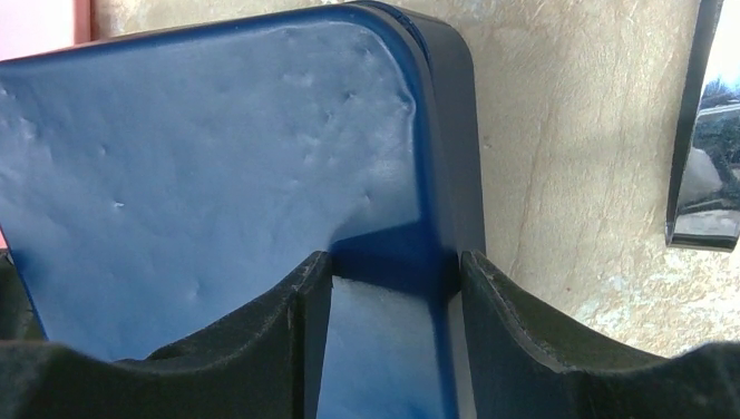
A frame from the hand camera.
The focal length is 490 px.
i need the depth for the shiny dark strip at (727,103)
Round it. 13 cm
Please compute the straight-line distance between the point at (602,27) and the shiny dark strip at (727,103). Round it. 5 cm
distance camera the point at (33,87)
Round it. 17 cm
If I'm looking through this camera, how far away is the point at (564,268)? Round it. 19 cm
